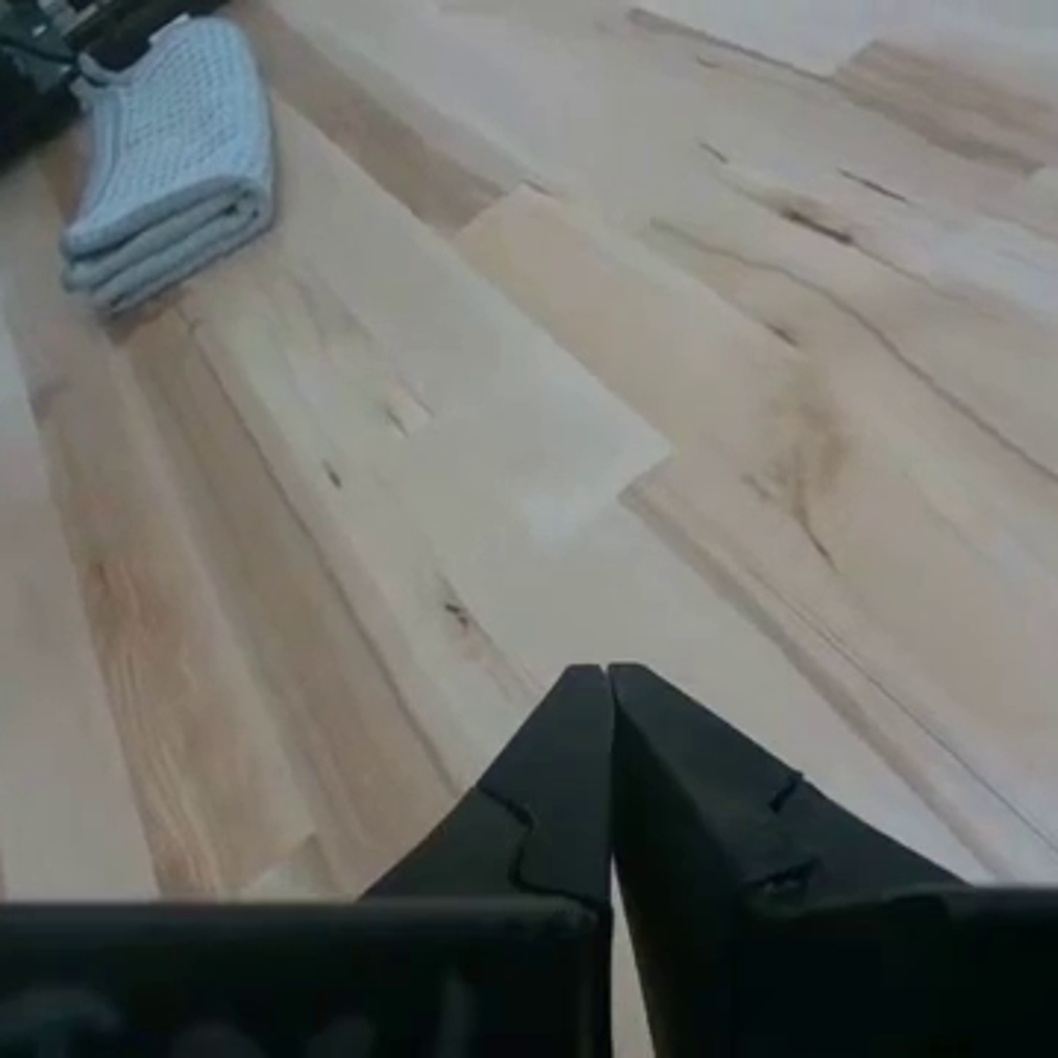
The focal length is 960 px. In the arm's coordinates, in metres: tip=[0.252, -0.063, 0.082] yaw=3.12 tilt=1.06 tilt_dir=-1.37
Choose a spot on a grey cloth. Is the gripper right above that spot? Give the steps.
Grey cloth: at (183, 171)
Going straight down, the gripper lands at: (750, 931)
Offset right in the picture ≈ -0.206 m
Offset up in the picture ≈ 0.352 m
Picture right, in the arm's axes = (cos(yaw), sin(yaw)) = (cos(3.12), sin(3.12)) = (-1.000, 0.022)
Picture up, in the arm's axes = (-sin(yaw), cos(yaw)) = (-0.022, -1.000)
Move = offset right × picture right + offset up × picture up = -0.206 × (-1.000, 0.022) + 0.352 × (-0.022, -1.000) = (0.198, -0.357) m
Target = tip + move = (0.252, -0.063) + (0.198, -0.357) = (0.450, -0.420) m
Distance to move = √(0.198² + (-0.357)²) = 0.408 m
Lined up (within 0.02 m)? 0.408 ≥ 0.02, so no
